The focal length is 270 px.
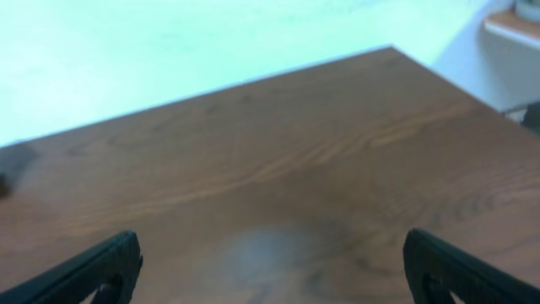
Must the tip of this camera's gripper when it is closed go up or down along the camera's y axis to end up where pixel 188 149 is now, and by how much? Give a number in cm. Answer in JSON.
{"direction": "up", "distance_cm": 3.7}

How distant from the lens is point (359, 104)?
0.605m

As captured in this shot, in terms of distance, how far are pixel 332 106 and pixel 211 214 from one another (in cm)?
35.2

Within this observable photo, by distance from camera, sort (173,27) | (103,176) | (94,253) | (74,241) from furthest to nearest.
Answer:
(173,27) → (103,176) → (74,241) → (94,253)

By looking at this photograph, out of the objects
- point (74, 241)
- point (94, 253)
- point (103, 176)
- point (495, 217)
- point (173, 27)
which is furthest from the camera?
point (173, 27)

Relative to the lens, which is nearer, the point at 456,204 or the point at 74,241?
the point at 456,204

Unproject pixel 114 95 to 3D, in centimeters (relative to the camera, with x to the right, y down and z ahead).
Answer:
(-39.1, -14.2, 69.4)

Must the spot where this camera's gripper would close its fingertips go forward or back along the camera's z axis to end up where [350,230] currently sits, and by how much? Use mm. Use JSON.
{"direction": "forward", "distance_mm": 299}

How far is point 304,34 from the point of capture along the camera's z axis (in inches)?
28.00

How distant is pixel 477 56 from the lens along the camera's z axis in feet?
2.935

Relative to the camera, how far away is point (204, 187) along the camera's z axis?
0.491 meters

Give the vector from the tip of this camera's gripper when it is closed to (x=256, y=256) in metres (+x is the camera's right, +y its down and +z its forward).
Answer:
(-0.015, 0.114, 0.292)

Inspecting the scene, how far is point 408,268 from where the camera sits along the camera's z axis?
0.293ft

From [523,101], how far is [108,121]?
1.493 meters

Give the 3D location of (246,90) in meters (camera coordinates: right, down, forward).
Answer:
(-0.054, -0.156, 0.712)

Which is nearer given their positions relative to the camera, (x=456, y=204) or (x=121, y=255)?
(x=121, y=255)

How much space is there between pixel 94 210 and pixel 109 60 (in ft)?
1.192

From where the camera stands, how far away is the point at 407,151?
0.488 metres

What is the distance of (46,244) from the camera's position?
0.448 metres

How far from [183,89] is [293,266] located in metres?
0.548

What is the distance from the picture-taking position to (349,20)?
71.6cm

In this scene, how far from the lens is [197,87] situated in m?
0.737

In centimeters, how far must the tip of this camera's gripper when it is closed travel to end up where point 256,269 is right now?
30.6

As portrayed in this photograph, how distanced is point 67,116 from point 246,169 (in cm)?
52.9

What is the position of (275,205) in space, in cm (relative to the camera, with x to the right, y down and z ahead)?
(1.3, 8.9, 44.4)

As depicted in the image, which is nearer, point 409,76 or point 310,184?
point 310,184

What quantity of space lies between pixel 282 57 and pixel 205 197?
0.451 m
